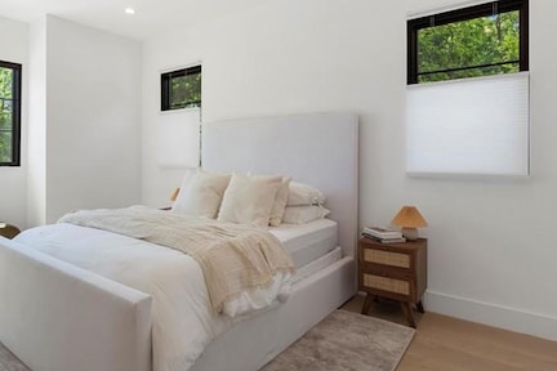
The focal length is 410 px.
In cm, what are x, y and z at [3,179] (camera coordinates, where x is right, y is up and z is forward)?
(-301, 6, 413)

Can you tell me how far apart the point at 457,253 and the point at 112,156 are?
3766mm

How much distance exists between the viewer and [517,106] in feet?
9.55

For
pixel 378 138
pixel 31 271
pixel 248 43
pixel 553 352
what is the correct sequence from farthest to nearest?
pixel 248 43 → pixel 378 138 → pixel 553 352 → pixel 31 271

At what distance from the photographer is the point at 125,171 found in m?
4.97

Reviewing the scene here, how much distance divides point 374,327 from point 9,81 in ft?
14.5

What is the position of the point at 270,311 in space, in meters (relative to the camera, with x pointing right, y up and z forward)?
(-0.06, -0.72, 2.43)

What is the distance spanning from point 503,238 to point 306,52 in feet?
7.03

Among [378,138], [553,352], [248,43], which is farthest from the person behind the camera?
[248,43]

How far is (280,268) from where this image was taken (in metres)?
2.45

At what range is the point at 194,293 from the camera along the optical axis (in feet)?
6.35

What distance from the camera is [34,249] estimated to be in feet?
7.73

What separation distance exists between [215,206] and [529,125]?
223cm

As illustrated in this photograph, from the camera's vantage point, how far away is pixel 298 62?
3.79 metres

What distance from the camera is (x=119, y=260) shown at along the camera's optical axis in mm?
2023

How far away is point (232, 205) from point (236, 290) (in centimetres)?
109

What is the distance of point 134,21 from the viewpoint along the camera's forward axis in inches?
170

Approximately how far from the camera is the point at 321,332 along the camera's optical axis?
112 inches

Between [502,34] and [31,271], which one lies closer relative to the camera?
[31,271]

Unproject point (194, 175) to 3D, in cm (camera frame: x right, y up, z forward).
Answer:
(-74, 9, 350)

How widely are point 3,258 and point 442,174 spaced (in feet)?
9.93

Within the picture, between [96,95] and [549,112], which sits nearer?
[549,112]

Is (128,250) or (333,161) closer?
(128,250)
